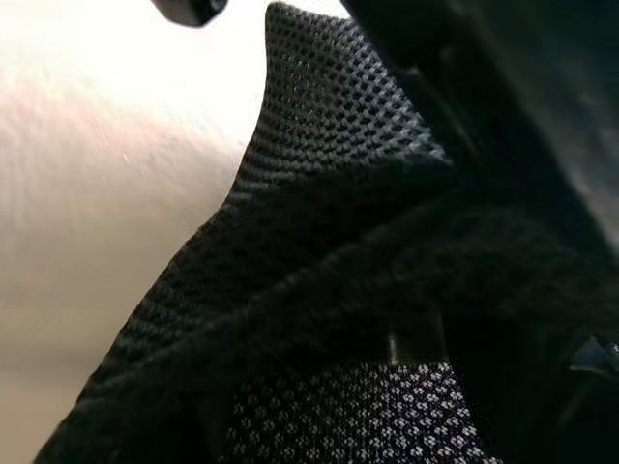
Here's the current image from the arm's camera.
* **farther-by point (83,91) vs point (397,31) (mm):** 83
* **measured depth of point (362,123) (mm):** 69
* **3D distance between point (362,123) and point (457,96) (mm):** 24
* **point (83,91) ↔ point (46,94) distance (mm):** 11
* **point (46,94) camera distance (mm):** 121
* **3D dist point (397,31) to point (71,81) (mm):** 124
